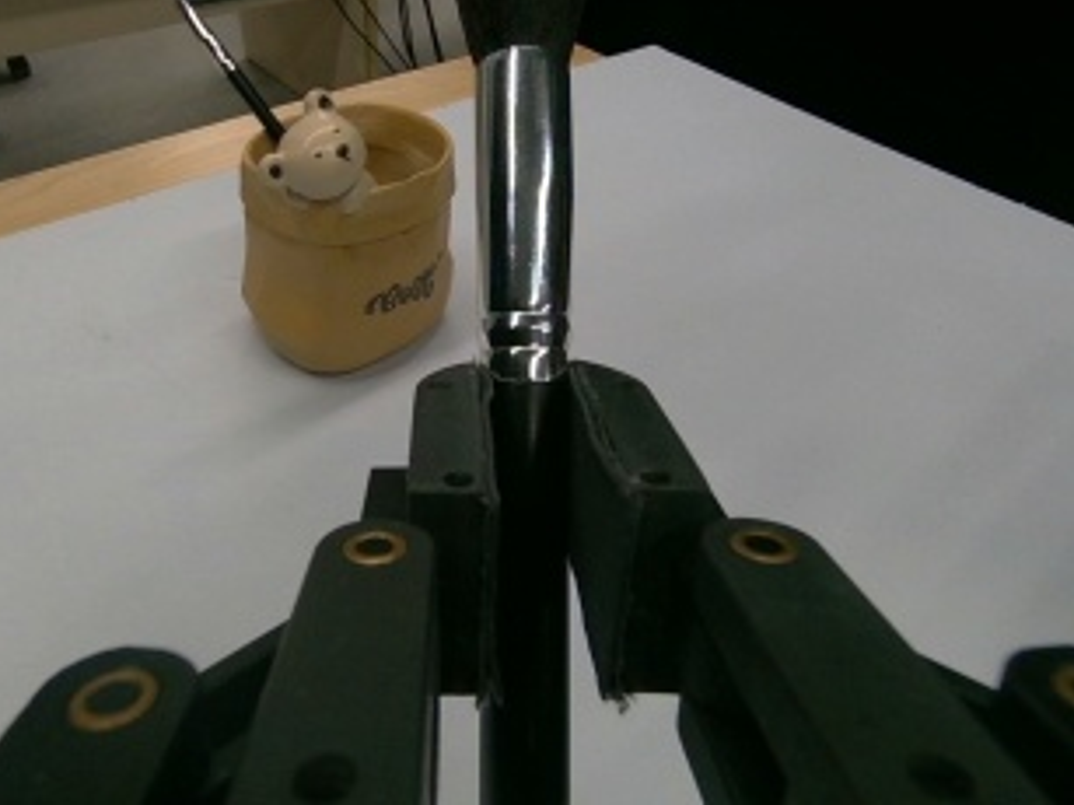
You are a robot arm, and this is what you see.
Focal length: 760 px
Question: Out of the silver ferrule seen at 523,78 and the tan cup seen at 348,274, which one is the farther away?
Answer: The more distant is the tan cup.

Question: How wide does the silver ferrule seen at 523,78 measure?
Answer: It's about 10 mm across.

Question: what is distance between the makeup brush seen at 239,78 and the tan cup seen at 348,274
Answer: Somewhere around 81 mm.

